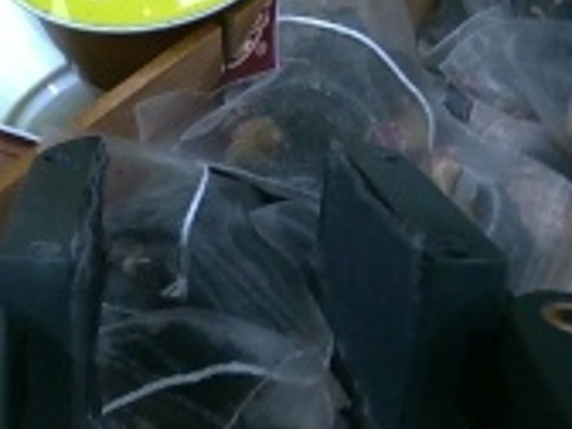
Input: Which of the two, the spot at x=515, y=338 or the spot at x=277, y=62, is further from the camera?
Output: The spot at x=277, y=62.
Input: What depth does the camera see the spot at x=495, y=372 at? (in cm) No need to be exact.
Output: 7 centimeters.
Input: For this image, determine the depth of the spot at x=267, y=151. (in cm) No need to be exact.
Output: 12 centimeters.
